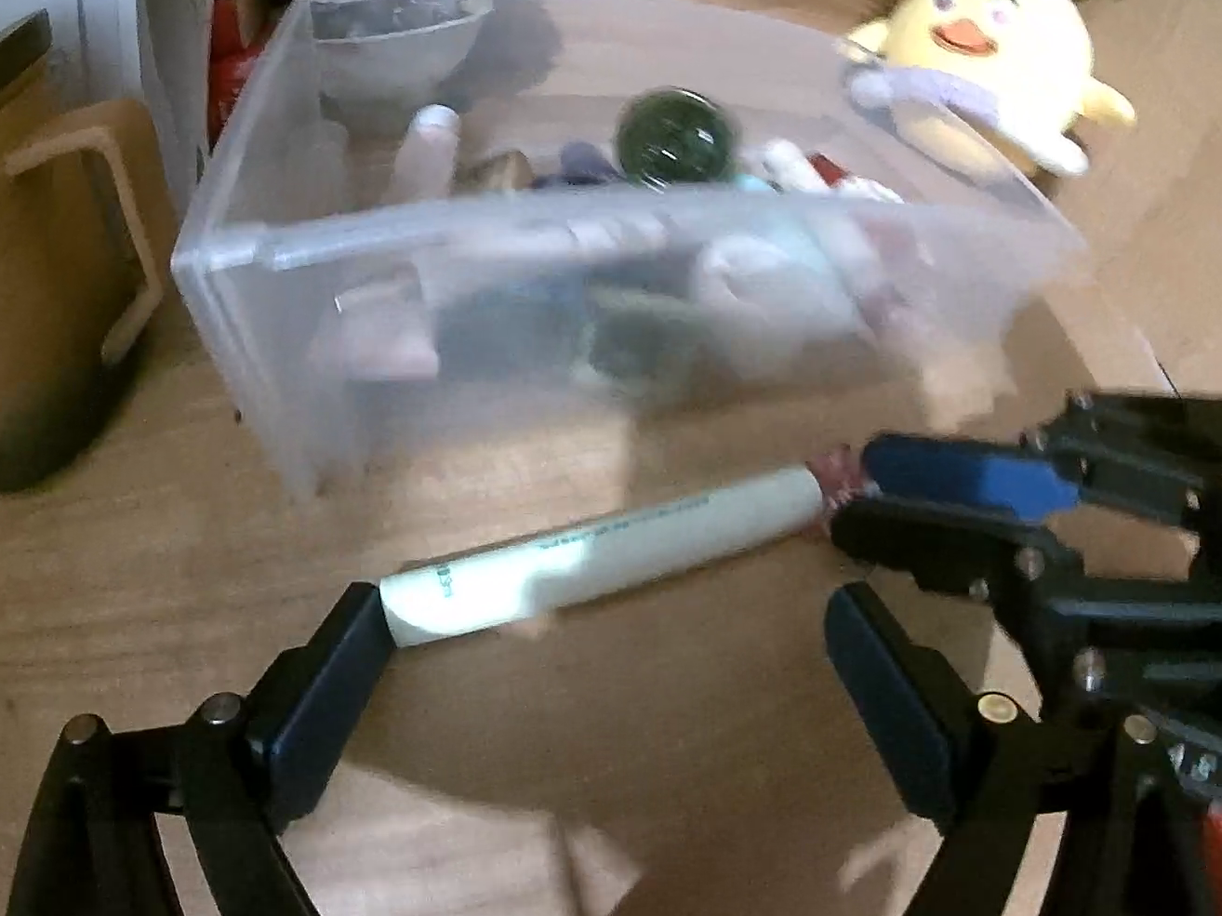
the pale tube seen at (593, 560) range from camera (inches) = 4.6
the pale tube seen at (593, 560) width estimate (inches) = 0.6
